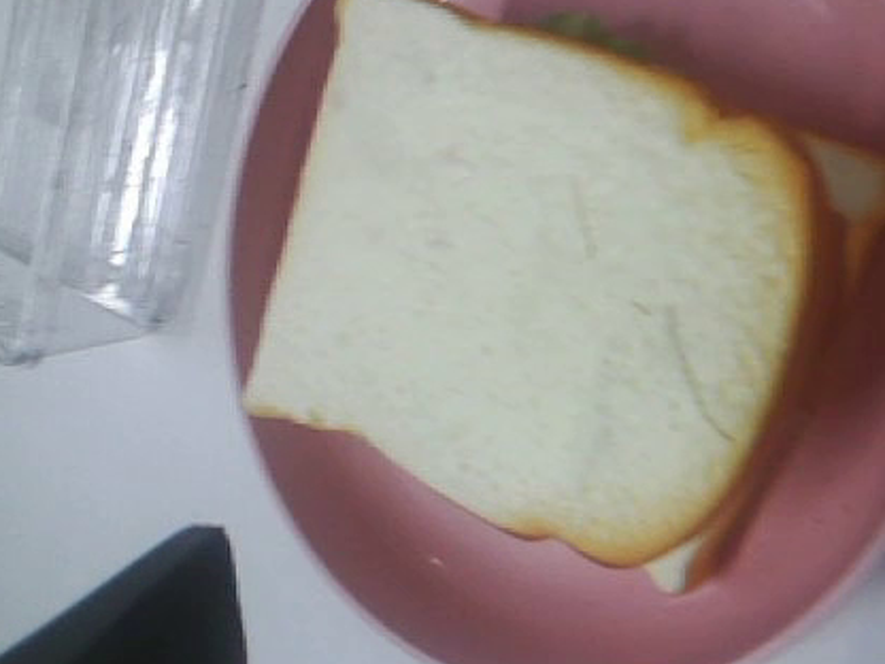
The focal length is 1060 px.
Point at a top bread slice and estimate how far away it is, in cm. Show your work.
Position in the image: (549, 277)
Endpoints: (460, 503), (610, 53)
Size in pixels = sqrt((610 - 460)^2 + (503 - 53)^2) = 474 px
Actual size: about 10.4 cm
Distance from the camera = focal length * actual size / size in pixels = 1060 * 10.4 / 474 = 23.3 cm
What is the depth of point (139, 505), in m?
0.380
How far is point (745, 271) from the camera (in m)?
0.203
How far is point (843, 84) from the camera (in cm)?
23.6
